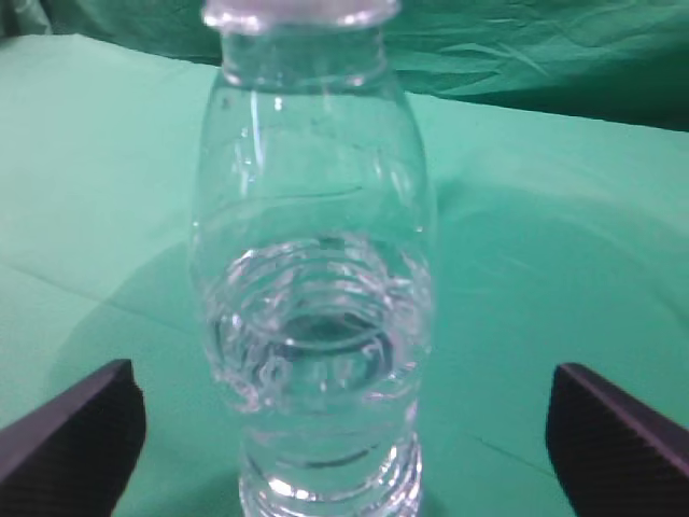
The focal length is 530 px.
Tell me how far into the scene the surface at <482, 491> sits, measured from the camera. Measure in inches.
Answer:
7.4 in
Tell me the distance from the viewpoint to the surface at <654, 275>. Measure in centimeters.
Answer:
27.8 cm
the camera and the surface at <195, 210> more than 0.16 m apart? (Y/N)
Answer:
Y
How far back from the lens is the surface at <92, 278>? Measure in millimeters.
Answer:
296 mm
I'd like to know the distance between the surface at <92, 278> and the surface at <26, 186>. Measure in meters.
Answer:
0.147 m
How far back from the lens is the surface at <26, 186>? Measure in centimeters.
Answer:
39.2 cm
